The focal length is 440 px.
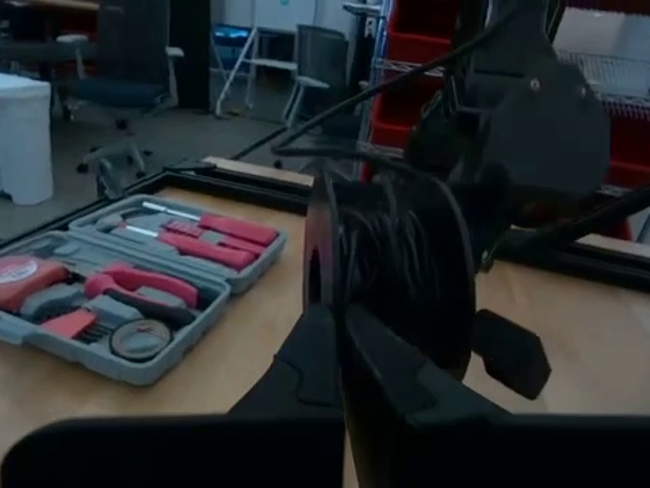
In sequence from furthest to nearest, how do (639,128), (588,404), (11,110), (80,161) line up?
(80,161), (11,110), (639,128), (588,404)

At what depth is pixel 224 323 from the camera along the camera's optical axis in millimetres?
364

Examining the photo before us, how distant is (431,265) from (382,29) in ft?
5.91

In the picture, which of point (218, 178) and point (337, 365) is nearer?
point (337, 365)

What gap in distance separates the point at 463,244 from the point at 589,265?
503 millimetres

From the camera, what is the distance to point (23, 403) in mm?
260

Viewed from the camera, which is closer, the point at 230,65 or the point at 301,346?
the point at 301,346

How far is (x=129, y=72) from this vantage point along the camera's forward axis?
2820 mm

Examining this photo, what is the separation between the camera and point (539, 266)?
552 millimetres

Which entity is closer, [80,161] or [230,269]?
[230,269]

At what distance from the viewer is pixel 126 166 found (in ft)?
9.05

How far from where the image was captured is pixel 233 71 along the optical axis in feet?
15.17

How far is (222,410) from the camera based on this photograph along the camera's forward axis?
282mm

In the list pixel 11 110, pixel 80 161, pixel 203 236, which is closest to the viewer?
pixel 203 236

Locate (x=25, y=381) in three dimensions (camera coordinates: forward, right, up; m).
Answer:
(0.275, -0.198, -0.091)

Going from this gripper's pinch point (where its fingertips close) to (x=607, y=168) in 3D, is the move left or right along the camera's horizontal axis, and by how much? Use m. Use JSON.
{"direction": "right", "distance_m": 0.139}

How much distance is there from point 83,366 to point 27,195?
2465mm

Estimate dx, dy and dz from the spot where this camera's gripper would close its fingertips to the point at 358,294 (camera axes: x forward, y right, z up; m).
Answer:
(0.015, 0.005, 0.006)

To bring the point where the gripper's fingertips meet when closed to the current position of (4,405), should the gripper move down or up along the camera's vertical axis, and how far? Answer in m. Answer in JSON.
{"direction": "down", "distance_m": 0.080}

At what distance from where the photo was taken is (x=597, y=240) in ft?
2.12

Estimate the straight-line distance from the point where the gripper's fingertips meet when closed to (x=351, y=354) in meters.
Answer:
0.03

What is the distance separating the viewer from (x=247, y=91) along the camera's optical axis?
4.78 meters

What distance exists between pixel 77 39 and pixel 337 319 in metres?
3.49

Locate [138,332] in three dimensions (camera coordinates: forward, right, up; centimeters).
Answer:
(30.8, -13.5, -6.4)

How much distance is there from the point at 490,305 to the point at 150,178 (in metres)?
0.46

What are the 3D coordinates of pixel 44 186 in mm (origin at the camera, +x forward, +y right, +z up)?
(2314, -1547, 317)

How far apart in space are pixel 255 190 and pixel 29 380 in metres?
0.39
